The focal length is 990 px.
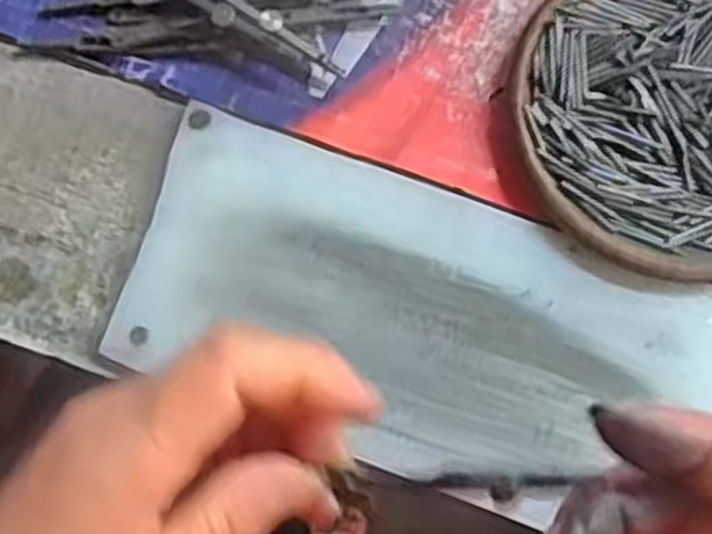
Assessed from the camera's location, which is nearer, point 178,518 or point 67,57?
point 178,518

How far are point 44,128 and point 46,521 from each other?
16.5cm

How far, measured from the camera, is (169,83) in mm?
347

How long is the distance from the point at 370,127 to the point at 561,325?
0.094m

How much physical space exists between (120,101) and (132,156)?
2.1cm

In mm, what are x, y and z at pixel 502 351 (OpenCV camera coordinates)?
(48, 28, 323)

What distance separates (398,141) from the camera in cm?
34.1

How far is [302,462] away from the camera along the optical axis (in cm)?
26.3

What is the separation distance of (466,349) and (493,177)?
0.059 m

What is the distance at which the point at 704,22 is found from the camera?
0.337 meters

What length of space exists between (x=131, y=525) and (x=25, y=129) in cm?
17.1

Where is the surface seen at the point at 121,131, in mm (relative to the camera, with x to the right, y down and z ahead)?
(-82, -48, 347)

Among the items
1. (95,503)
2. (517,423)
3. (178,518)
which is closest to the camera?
(95,503)

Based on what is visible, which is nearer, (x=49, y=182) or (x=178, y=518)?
(x=178, y=518)

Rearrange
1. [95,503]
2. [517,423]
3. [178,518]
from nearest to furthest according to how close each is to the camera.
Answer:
1. [95,503]
2. [178,518]
3. [517,423]

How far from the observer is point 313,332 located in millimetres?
327

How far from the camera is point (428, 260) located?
1.085 feet

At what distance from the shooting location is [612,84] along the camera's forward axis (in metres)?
0.331

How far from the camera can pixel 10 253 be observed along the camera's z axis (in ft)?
1.116

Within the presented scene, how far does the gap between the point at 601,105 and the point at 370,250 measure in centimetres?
9.2

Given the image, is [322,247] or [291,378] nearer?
[291,378]

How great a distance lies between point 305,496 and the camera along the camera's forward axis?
265mm

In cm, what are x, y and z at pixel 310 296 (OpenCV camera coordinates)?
(-1.5, 1.0, 32.8)
